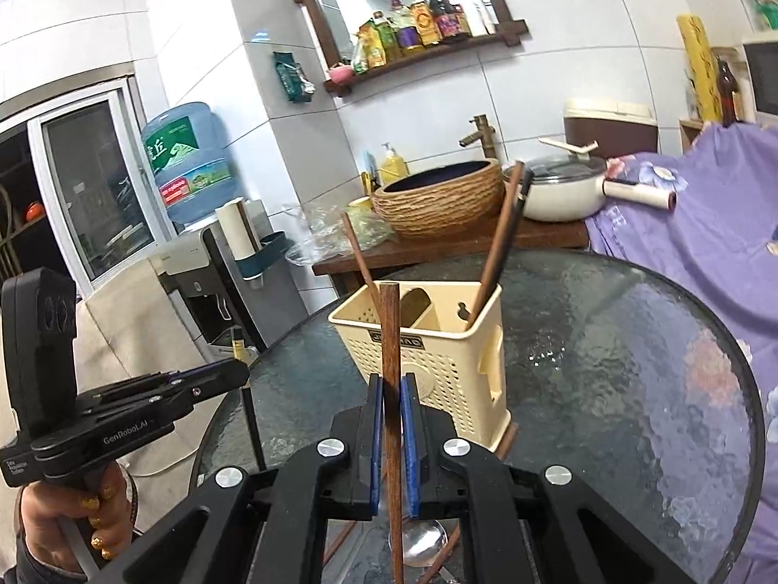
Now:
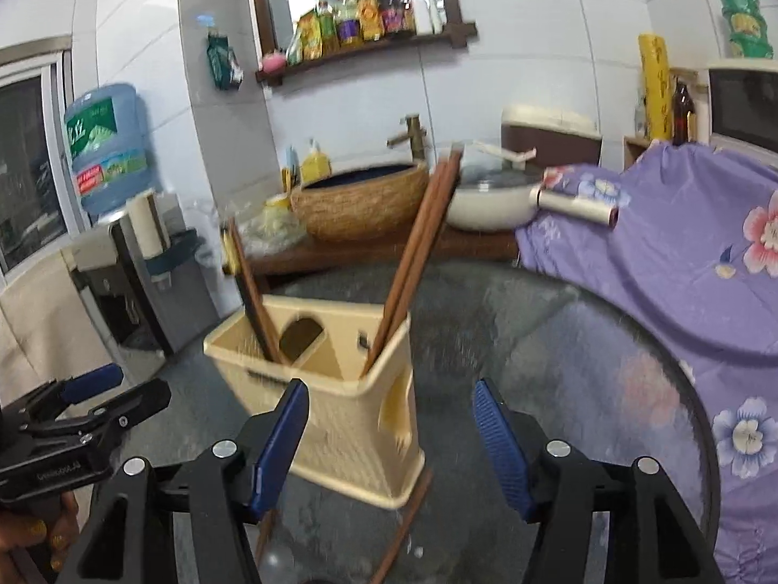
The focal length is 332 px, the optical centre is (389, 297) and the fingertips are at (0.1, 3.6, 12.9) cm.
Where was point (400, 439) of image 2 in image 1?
[492, 392]
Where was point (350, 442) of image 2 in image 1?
[454, 387]
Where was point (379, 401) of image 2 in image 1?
[479, 353]
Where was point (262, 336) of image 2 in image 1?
[378, 308]
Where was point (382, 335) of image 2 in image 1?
[481, 297]
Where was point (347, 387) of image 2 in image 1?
[455, 335]
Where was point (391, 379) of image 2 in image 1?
[488, 337]
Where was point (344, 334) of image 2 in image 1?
[446, 304]
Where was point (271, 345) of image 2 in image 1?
[386, 314]
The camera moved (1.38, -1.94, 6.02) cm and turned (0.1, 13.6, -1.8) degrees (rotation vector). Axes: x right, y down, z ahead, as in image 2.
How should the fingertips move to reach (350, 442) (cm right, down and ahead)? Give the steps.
Match in image 1: (454, 387)
Lens distortion: too large to triangulate
Depth by eye: about 19.6 cm
Right of the camera: about -2.5 cm
Down from the camera: about 9.2 cm
Offset = (right, down, depth) - fingertips = (-2.5, 9.2, 19.6) - (0.1, 3.6, 12.9) = (-2.6, 5.6, 6.7) cm
Would closing now pinch that exact spot? no
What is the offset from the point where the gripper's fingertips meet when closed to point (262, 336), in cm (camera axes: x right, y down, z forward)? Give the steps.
Match in image 1: (378, 308)
Lens distortion: too large to triangulate
Depth by eye: about 25.7 cm
Right of the camera: about -10.4 cm
Down from the camera: about 3.2 cm
Offset = (right, down, depth) - fingertips = (-10.4, 3.2, 25.7) - (0.1, 3.6, 12.9) = (-10.5, -0.4, 12.8) cm
Would closing now pinch that exact spot? no
